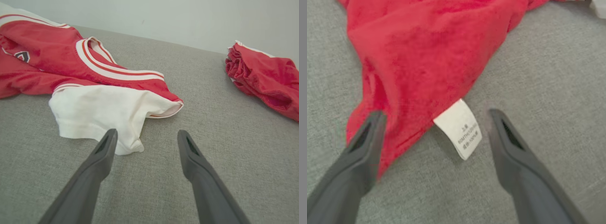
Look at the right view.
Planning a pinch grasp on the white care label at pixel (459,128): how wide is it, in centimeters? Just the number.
3.1
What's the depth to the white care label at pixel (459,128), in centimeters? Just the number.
15.5
